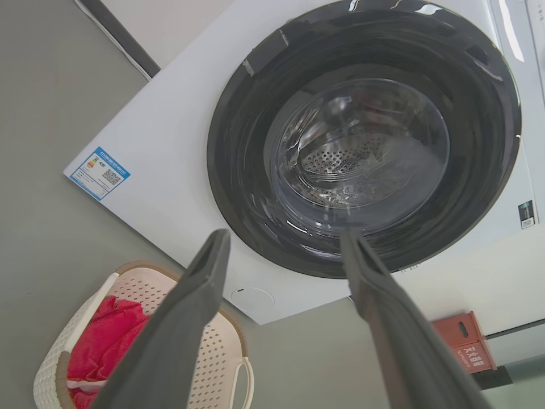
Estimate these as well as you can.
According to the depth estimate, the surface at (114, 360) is 42 cm from the camera.
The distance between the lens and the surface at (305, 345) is 92 cm.
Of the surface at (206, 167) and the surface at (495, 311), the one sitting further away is the surface at (495, 311).
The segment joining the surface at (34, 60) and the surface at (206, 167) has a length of 52 cm.
